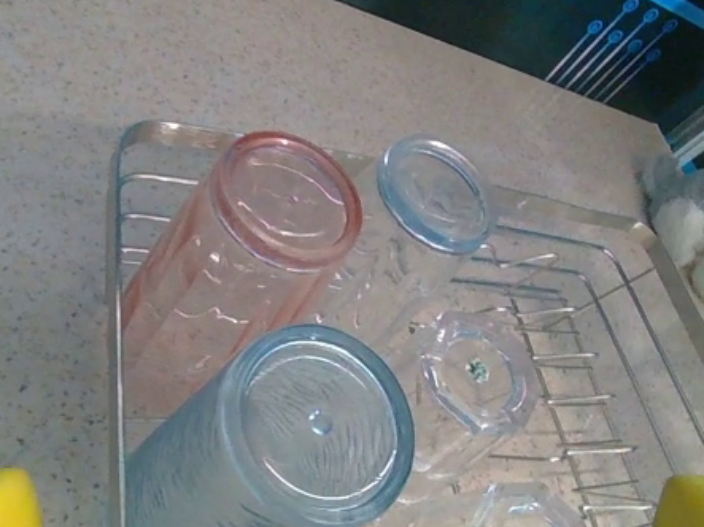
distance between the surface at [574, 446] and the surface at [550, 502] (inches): 8.4
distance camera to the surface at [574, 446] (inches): 18.7
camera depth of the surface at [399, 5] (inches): 26.7
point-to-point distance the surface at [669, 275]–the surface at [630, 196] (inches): 12.4
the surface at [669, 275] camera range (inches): 18.3
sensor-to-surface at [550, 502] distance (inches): 11.0
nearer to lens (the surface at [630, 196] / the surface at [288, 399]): surface at [288, 399]
